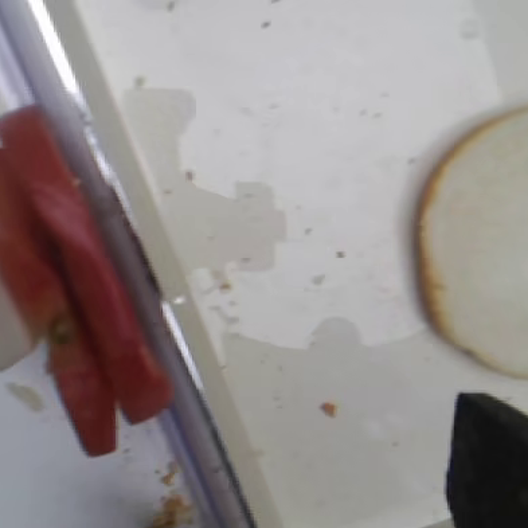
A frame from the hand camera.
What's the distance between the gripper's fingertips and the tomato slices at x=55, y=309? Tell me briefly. The separation between the fingertips and the tomato slices at x=55, y=309 measures 2.7 in.
